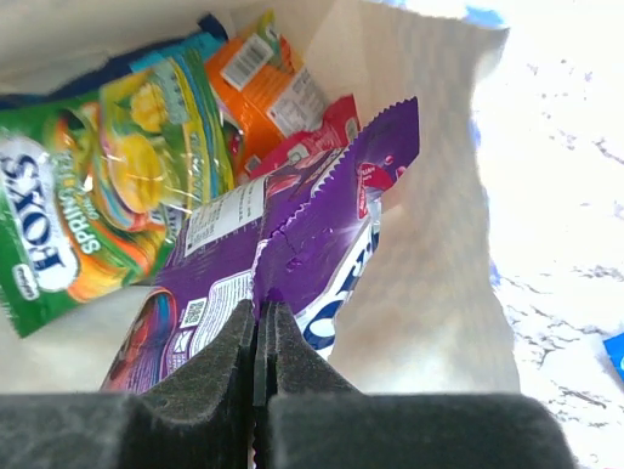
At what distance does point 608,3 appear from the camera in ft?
1.498

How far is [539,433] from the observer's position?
3.4 centimetres

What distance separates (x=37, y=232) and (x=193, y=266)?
0.496 feet

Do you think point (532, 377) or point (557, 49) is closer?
point (532, 377)

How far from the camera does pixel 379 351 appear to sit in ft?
0.974

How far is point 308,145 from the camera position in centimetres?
32.5

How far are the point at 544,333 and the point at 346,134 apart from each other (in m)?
0.202

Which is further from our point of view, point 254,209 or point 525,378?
point 525,378

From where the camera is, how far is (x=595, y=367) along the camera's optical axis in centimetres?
34.0

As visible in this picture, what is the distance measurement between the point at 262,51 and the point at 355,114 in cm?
8.3

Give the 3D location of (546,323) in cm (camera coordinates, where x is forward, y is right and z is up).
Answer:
(35.3, 17.0, -6.5)

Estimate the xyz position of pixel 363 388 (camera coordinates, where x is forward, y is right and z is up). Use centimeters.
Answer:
(27.6, 3.0, -8.9)

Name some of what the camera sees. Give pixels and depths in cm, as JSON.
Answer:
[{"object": "purple packet", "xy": [311, 212], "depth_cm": 14.4}, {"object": "orange packet", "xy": [264, 84], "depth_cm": 31.4}, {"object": "green-yellow packet", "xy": [88, 201], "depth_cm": 28.4}]

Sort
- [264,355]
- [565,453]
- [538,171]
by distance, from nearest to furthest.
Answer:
[565,453], [264,355], [538,171]

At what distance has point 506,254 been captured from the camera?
0.374 meters

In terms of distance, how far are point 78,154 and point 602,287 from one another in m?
0.374

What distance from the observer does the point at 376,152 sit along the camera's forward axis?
6.42 inches

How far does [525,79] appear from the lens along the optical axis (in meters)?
0.432
